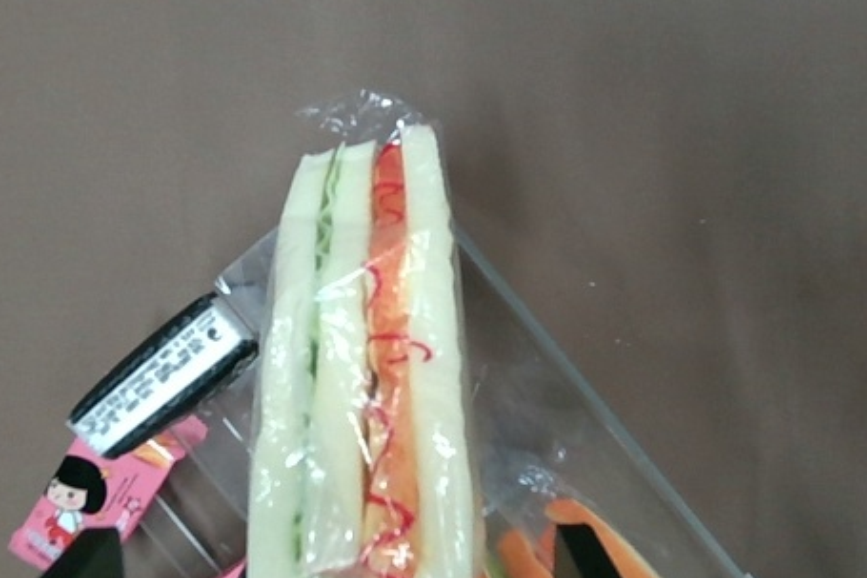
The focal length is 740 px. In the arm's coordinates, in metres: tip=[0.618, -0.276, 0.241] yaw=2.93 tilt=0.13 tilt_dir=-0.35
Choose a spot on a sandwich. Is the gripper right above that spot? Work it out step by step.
Sandwich: pixel (364, 393)
Going straight down, the gripper lands at: (346, 529)
Error right in the image ≈ 0.000 m
Error up in the image ≈ 0.023 m
Image right, in the arm's axes = (cos(yaw), sin(yaw)) = (cos(2.93), sin(2.93)) = (-0.978, 0.210)
Image up, in the arm's axes = (-sin(yaw), cos(yaw)) = (-0.210, -0.978)
Move = error right × image right + error up × image up = 0.000 × (-0.978, 0.210) + 0.023 × (-0.210, -0.978) = (-0.005, -0.022) m
Target = tip + move = (0.618, -0.276) + (-0.005, -0.022) = (0.613, -0.298) m
Distance to move = √((-0.005)² + (-0.022)²) = 0.023 m
Lined up (within 0.02 m)? 0.023 ≥ 0.02, so no
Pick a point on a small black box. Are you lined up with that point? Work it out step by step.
Small black box: pixel (164, 374)
Going straight down, the gripper lands at: (346, 529)
Error right in the image ≈ -0.089 m
Error up in the image ≈ 0.006 m
Image right, in the arm's axes = (cos(yaw), sin(yaw)) = (cos(2.93), sin(2.93)) = (-0.978, 0.210)
Image up, in the arm's axes = (-sin(yaw), cos(yaw)) = (-0.210, -0.978)
Move = error right × image right + error up × image up = -0.089 × (-0.978, 0.210) + 0.006 × (-0.210, -0.978) = (0.086, -0.025) m
Target = tip + move = (0.618, -0.276) + (0.086, -0.025) = (0.704, -0.301) m
Distance to move = √(0.086² + (-0.025)²) = 0.090 m
Lined up (within 0.02 m)? 0.090 ≥ 0.02, so no
